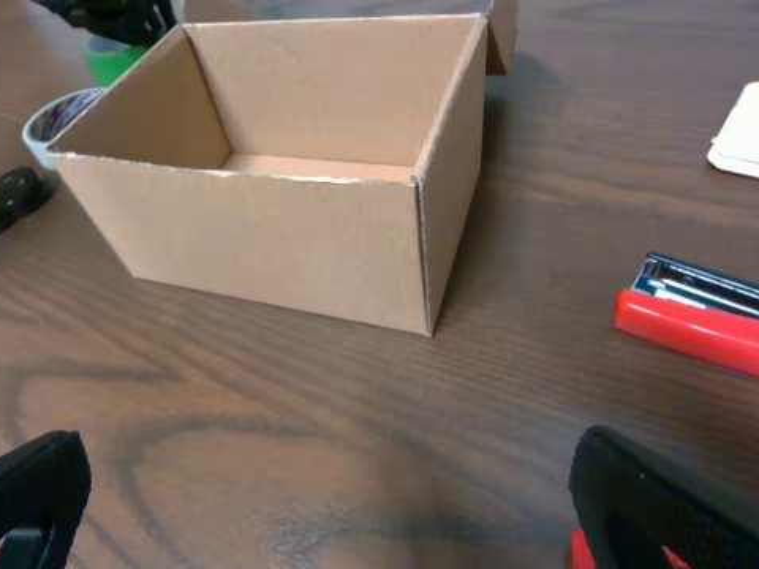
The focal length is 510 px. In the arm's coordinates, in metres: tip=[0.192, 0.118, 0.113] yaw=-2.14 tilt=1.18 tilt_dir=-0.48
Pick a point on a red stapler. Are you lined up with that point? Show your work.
Red stapler: at (739, 324)
Spot straight below the gripper: below the picture
Error right in the picture ≈ 0.150 m
Error up in the picture ≈ 0.091 m
Picture right, in the arm's axes = (cos(yaw), sin(yaw)) = (cos(-2.14), sin(-2.14)) = (-0.539, -0.842)
Picture up, in the arm's axes = (-sin(yaw), cos(yaw)) = (0.842, -0.539)
Move = error right * picture right + error up * picture up = 0.150 * (-0.539, -0.842) + 0.091 * (0.842, -0.539) = (-0.004, -0.175) m
Goal = tip + move = (0.192, 0.118) + (-0.004, -0.175) = (0.188, -0.057) m
Length of the move = sqrt((-0.004)^2 + (-0.175)^2) = 0.175 m
Lined up (within 0.02 m)? 0.175 >= 0.02, so no
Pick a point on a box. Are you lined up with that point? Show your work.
Box: at (209, 198)
Spot straight below the gripper: below the picture
Error right in the picture ≈ -0.061 m
Error up in the picture ≈ 0.140 m
Picture right, in the arm's axes = (cos(yaw), sin(yaw)) = (cos(-2.14), sin(-2.14)) = (-0.539, -0.842)
Picture up, in the arm's axes = (-sin(yaw), cos(yaw)) = (0.842, -0.539)
Move = error right * picture right + error up * picture up = -0.061 * (-0.539, -0.842) + 0.140 * (0.842, -0.539) = (0.151, -0.024) m
Goal = tip + move = (0.192, 0.118) + (0.151, -0.024) = (0.343, 0.094) m
Length of the move = sqrt(0.151^2 + (-0.024)^2) = 0.153 m
Lined up (within 0.02 m)? 0.153 >= 0.02, so no
